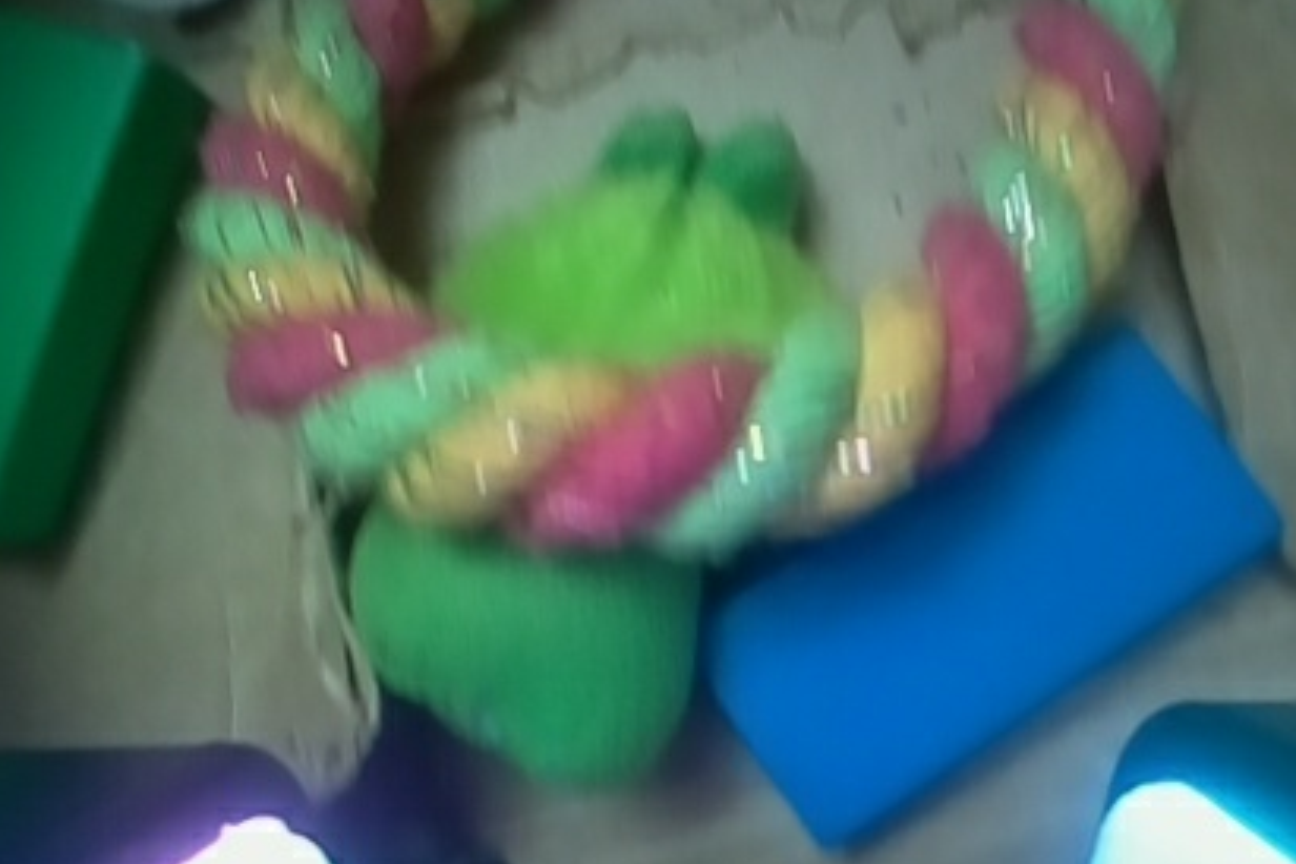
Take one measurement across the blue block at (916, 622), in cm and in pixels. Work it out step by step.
True span ~ 6.1 cm
Endpoints: (748, 742), (1206, 418)
Span in the image = sqrt((1206 - 748)**2 + (742 - 418)**2) = 561 px
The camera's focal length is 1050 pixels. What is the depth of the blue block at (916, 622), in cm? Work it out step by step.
Depth = focal length * true span / span in the image = 1050 * 6.1 / 561 = 11.4 cm
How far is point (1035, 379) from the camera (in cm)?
11.3
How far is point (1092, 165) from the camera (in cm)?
10.5
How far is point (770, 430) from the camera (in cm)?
9.2
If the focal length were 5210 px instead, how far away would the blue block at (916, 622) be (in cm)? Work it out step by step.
Depth = focal length * true span / span in the image = 5210 * 6.1 / 561 = 56.7 cm
